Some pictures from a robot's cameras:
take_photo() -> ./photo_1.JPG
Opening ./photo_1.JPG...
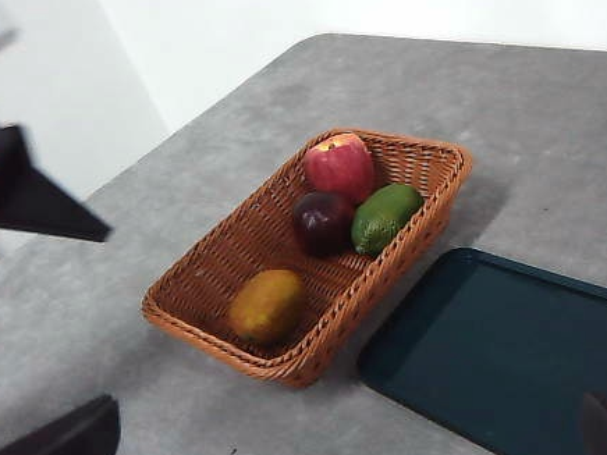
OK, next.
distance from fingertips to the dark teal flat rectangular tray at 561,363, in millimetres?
372
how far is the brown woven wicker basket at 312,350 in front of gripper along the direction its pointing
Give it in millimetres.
305
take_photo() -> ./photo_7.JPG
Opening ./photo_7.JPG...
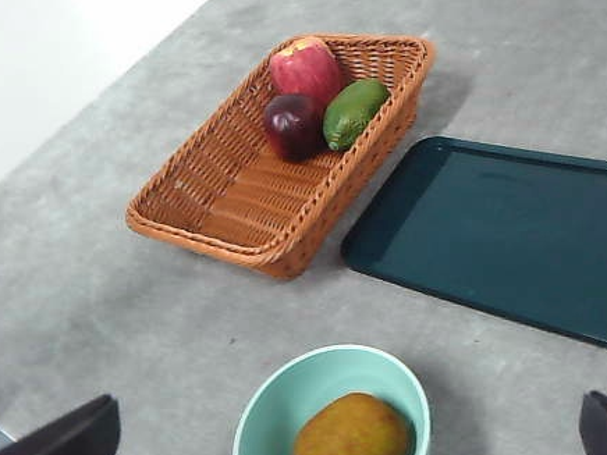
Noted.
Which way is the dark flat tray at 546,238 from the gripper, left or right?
right
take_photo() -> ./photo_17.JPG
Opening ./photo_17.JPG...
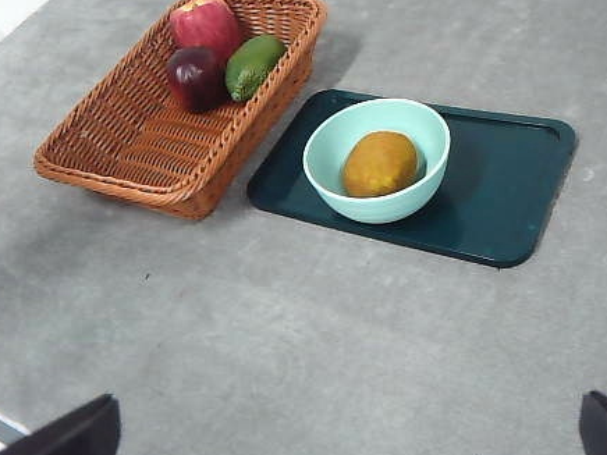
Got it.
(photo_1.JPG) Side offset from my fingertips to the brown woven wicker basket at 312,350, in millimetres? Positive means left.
+28
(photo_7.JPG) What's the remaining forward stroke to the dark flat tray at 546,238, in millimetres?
345
